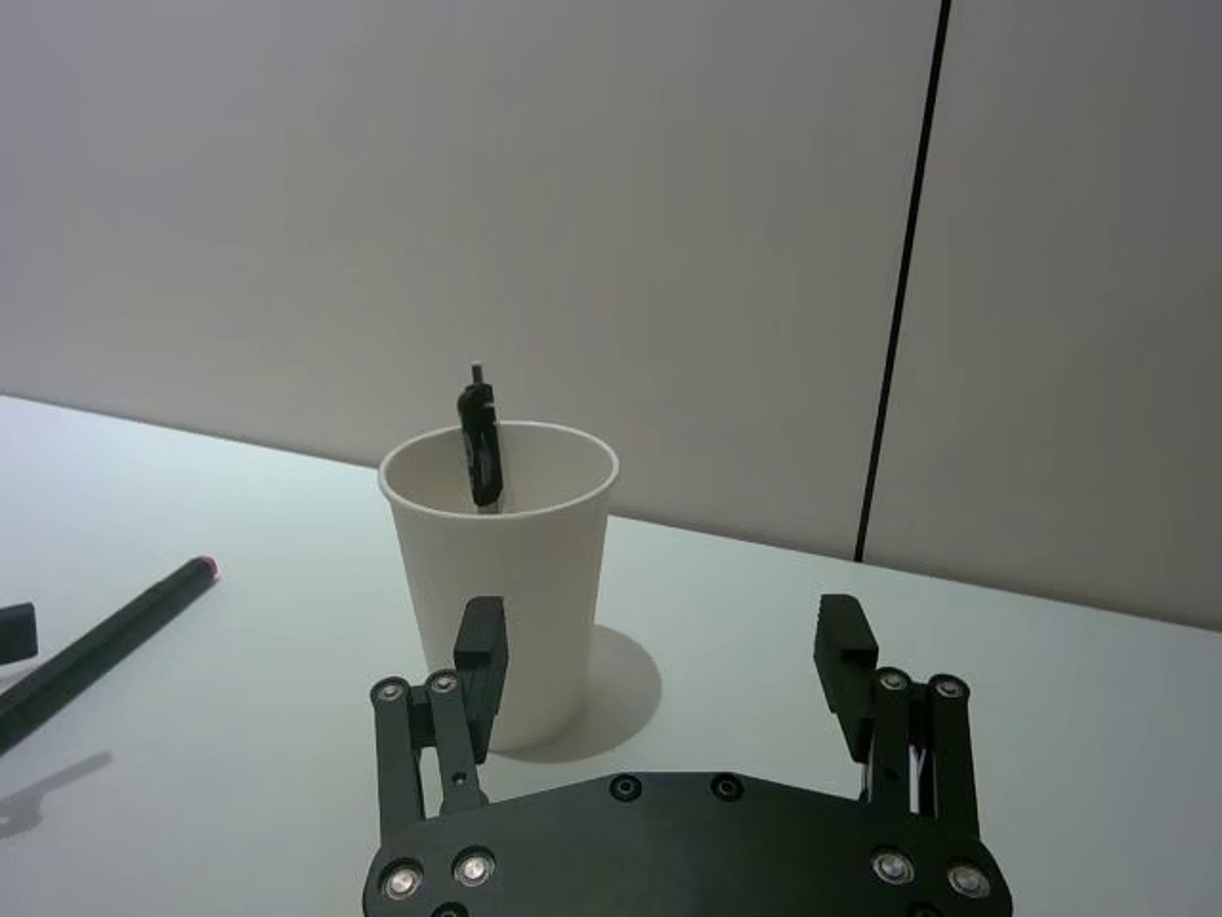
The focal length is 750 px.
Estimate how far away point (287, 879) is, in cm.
24.3
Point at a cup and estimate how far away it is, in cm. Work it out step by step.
Pixel: (531, 554)
Edges: (414, 606), (600, 557)
Apparent size = sqrt((600 - 414)**2 + (606 - 557)**2) = 192 px
Physical size ~ 7.0 cm
Depth = focal length * physical size / apparent size = 750 * 7.0 / 192 = 27.3 cm
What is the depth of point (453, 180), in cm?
44.1
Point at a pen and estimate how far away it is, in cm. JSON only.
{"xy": [52, 686], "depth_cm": 31.2}
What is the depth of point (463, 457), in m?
0.312
